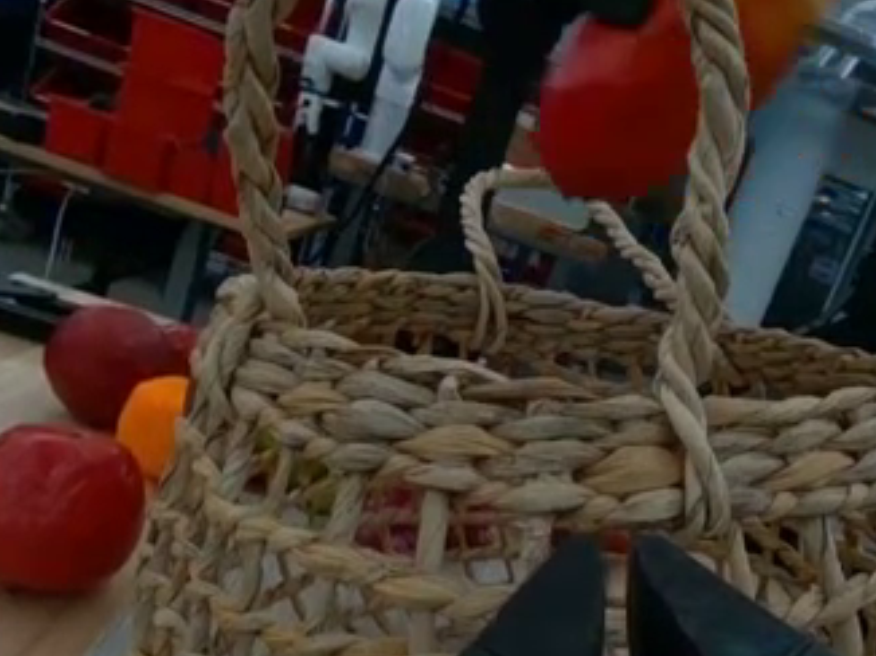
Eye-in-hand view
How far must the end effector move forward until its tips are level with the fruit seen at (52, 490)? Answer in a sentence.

The fingertips would draw level with the fruit seen at (52, 490) after a forward move of 9.9 inches.

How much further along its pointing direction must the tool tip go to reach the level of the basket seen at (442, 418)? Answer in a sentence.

Along where the gripper points, the separation between its tips and the basket seen at (442, 418) is 2.9 inches.

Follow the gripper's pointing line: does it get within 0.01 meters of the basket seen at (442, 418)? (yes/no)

no

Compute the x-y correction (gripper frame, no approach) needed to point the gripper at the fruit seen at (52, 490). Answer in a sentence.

Aligning the claw with the fruit seen at (52, 490) in the gripper's frame takes 9.0 inches to the left and 3.9 inches down.

